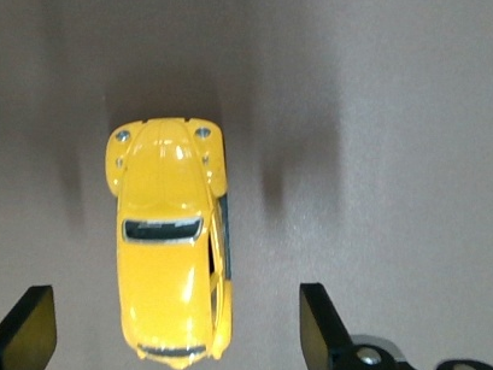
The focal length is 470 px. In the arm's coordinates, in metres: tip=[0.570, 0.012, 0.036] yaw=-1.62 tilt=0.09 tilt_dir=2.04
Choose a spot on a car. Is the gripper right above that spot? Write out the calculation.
Car: at (170, 245)
Going straight down, the gripper lands at: (178, 294)
Gap right in the picture ~ 0.000 m
Gap up in the picture ~ 0.025 m
Picture right, in the arm's axes = (cos(yaw), sin(yaw)) = (cos(-1.62), sin(-1.62)) = (-0.049, -0.999)
Picture up, in the arm's axes = (-sin(yaw), cos(yaw)) = (0.999, -0.049)
Move = gap right * picture right + gap up * picture up = 0.000 * (-0.049, -0.999) + 0.025 * (0.999, -0.049) = (0.025, -0.001) m
Target = tip + move = (0.570, 0.012) + (0.025, -0.001) = (0.595, 0.011) m
Distance to move = sqrt(0.025**2 + (-0.001)**2) = 0.025 m
Lined up (within 0.02 m)? 0.025 >= 0.02, so no
